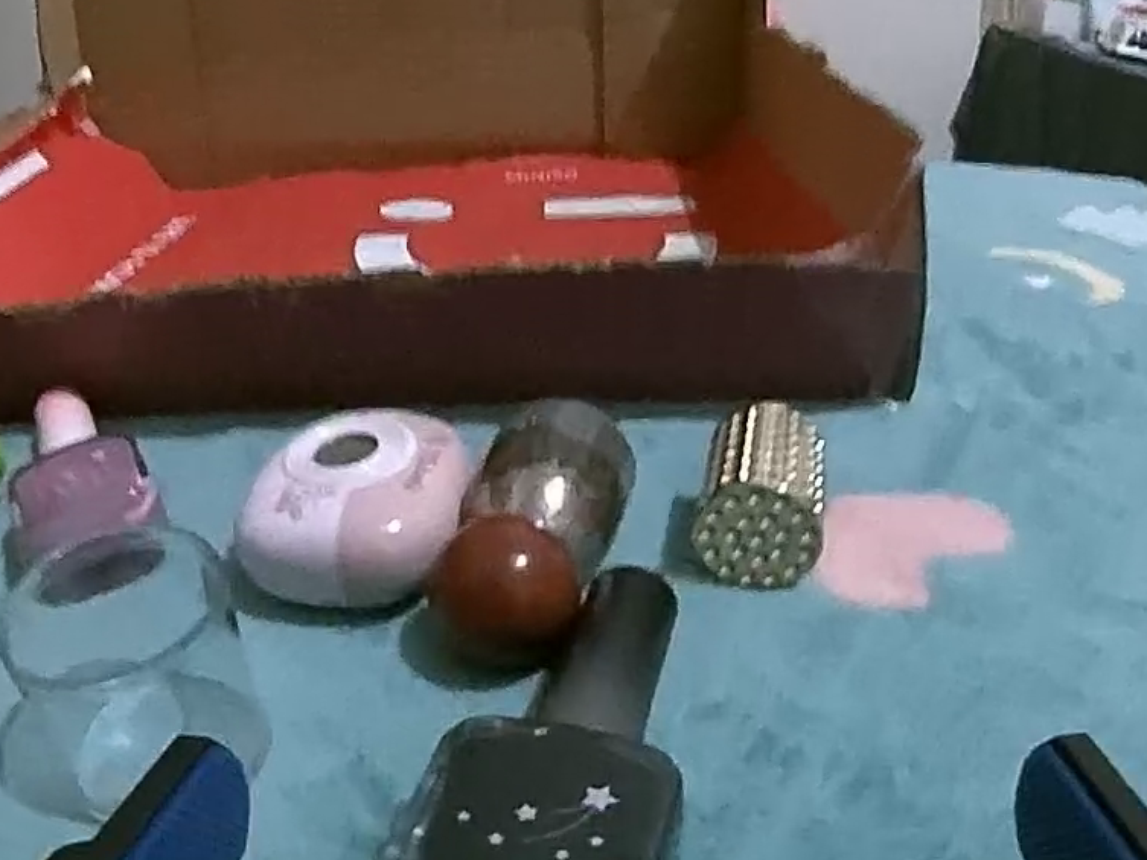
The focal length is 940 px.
The way the black square bottle at <544, 815> must go, vertically in the frame, to land at the purple bottle at <79, 495> is up.
Horizontal move in the image needed to bring the pink case at <354, 510> to the studded cylinder: right.
Horizontally in the image, the purple bottle at <79, 495> is, relative to the red ball, to the left.
Moving the studded cylinder over to the black square bottle at <544, 815> requires a horizontal shift in the frame to the left.
Pushing the pink case at <354, 510> to the black square bottle at <544, 815> moves it, in depth from the camera, closer
the purple bottle at <79, 495> is the destination; in depth from the camera, the black square bottle at <544, 815> goes farther
